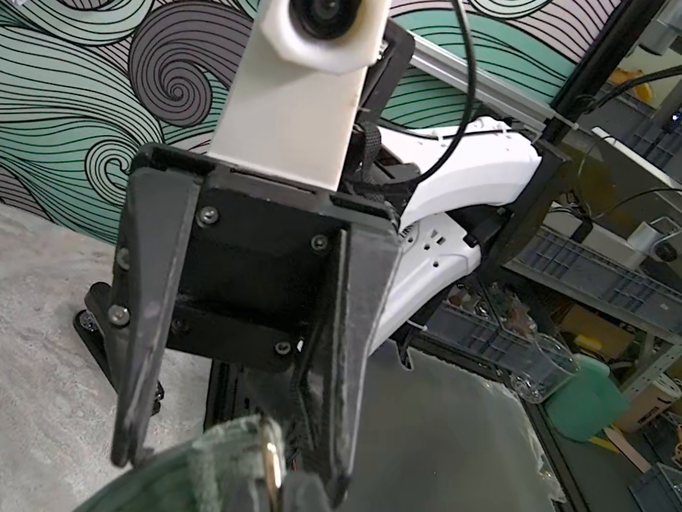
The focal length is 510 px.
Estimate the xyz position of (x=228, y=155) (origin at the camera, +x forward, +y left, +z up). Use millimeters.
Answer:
(193, 45, 37)

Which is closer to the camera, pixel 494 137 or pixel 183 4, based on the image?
pixel 494 137

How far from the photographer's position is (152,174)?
162mm

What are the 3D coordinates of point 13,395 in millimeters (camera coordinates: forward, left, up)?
(481, 330, -130)

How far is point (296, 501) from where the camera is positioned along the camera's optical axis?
87 mm

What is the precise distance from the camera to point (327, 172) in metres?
0.198

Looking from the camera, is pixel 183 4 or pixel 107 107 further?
pixel 107 107

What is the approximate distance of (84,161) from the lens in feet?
2.288

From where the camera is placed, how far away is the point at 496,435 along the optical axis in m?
0.861

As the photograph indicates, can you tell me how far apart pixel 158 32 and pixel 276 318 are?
1.806 ft

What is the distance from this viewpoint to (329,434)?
0.134m

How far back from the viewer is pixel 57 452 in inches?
18.39

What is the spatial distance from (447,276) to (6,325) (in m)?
0.483

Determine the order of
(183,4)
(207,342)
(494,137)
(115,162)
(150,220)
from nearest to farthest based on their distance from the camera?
1. (150,220)
2. (207,342)
3. (494,137)
4. (183,4)
5. (115,162)

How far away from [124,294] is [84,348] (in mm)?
482

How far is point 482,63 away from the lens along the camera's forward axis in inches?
26.95

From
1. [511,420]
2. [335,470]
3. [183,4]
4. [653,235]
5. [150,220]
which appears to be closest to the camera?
[335,470]

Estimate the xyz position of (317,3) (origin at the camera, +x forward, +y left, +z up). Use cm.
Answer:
(15.0, 0.8, 7.3)

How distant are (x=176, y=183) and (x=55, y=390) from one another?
0.453 m

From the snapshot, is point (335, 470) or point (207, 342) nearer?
point (335, 470)

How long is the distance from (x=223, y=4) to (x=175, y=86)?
0.122 metres

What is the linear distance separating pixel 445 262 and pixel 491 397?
18.80 inches

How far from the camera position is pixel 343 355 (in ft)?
0.473
